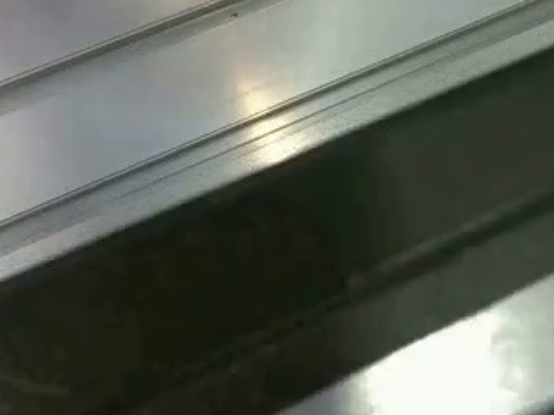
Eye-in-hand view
i need the depth for the spot at pixel x=138, y=55
Answer in inches.
Answer:
~8.7 inches
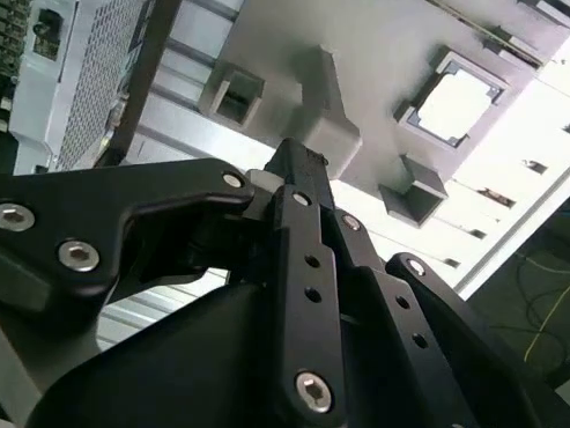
i need the depth for the spot at pixel x=295, y=164
Answer in inches.
Answer:
~5.7 inches
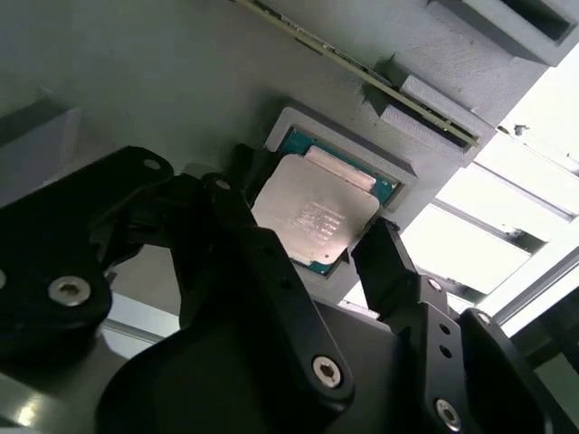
i need the depth for the spot at pixel x=507, y=77
Answer in inches.
Answer:
~4.9 inches
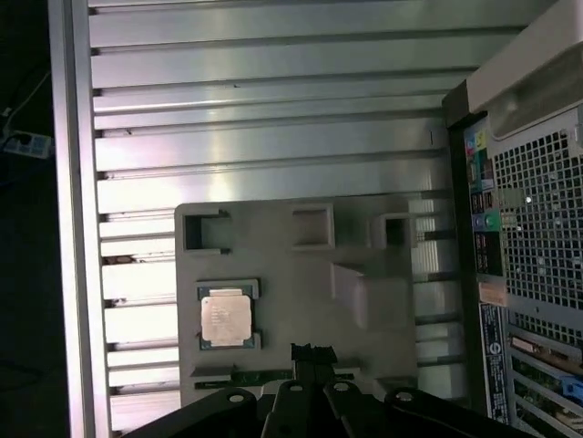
i need the depth for the spot at pixel x=260, y=331
Answer in inches.
Answer:
~12.9 inches
